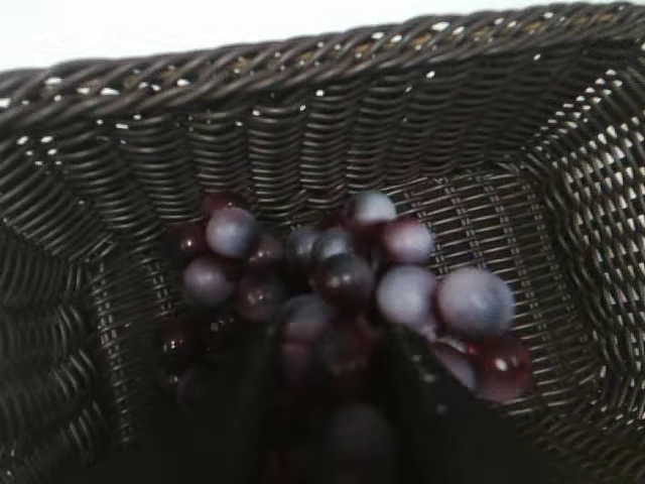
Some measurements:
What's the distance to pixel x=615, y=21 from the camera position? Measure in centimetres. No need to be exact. Around 18 cm.
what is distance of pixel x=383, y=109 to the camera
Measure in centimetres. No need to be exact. Around 19 cm.
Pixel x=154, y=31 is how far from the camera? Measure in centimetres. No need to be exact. Around 27 cm.
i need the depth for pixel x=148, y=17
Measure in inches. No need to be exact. Around 11 in.
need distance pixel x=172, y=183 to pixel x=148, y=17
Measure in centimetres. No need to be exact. Around 12 cm.
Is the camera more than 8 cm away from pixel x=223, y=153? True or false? True.
